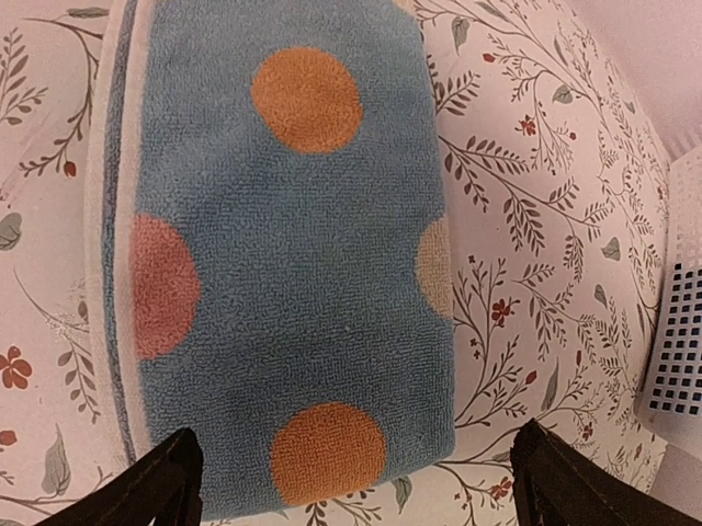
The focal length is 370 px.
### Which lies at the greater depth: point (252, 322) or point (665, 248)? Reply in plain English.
Of the two, point (252, 322) and point (665, 248), the farther is point (665, 248).

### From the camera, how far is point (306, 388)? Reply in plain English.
Point (306, 388) lies at roughly 12.2 cm from the camera.

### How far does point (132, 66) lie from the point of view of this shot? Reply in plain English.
The distance between the lens and point (132, 66) is 10.6 cm.

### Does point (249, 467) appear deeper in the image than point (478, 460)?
no

